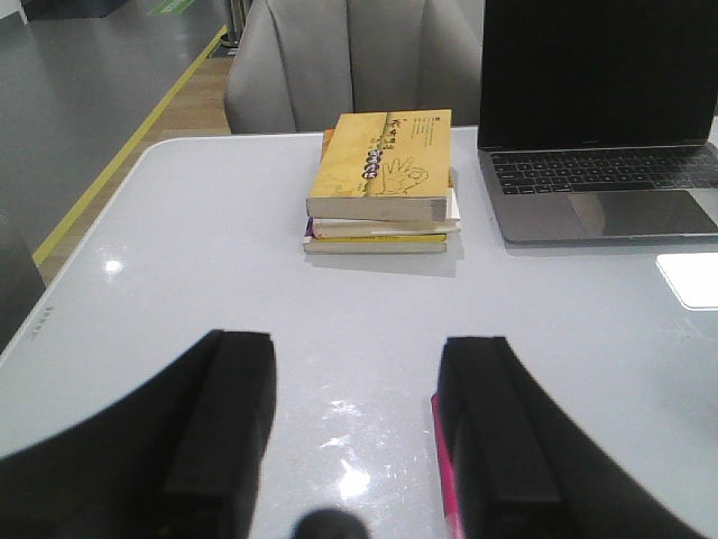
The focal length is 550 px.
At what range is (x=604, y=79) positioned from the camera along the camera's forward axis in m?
0.70

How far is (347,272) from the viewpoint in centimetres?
56.6

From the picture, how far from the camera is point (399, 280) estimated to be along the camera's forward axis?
0.55 meters

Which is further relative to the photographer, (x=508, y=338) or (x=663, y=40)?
(x=663, y=40)

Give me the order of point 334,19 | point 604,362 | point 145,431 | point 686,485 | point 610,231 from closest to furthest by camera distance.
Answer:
point 145,431 → point 686,485 → point 604,362 → point 610,231 → point 334,19

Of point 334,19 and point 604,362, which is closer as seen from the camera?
point 604,362

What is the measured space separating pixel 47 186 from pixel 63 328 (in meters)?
2.03

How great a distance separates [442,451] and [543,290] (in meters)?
0.21

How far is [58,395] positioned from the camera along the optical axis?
0.46m

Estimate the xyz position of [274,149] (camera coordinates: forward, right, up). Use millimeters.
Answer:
(793, -123, 136)

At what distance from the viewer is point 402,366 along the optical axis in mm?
463

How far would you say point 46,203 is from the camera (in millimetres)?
2155

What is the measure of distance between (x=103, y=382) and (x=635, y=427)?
0.42 m

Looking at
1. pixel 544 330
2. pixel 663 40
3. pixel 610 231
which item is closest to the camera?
pixel 544 330

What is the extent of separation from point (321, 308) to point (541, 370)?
20.3 centimetres

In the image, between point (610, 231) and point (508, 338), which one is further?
point (610, 231)

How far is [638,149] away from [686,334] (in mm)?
323

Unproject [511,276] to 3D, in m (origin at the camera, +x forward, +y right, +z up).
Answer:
(0.546, 0.150, -0.032)

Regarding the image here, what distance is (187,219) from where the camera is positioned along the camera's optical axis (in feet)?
2.16

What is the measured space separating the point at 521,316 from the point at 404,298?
108mm

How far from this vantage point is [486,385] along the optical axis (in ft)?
0.31

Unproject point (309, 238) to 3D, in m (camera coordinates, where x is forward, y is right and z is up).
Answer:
(0.586, -0.054, 0.006)

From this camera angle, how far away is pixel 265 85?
99.1 cm
